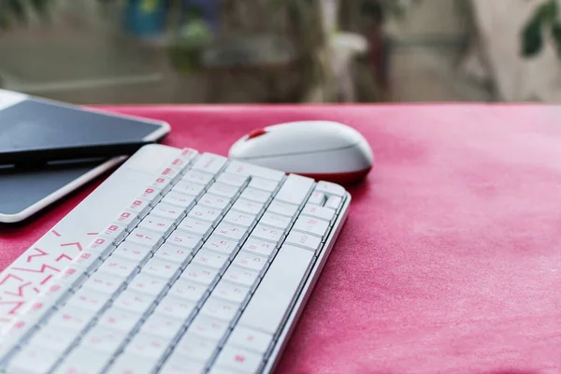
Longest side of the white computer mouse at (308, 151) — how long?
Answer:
10.2 centimeters end to end.
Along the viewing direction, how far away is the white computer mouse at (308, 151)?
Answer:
Somewhere near 70.5 centimeters.
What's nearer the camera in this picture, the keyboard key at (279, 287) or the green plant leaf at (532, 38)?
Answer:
The keyboard key is nearer the lens.
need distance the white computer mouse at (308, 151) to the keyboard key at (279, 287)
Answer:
About 16.6 centimeters.
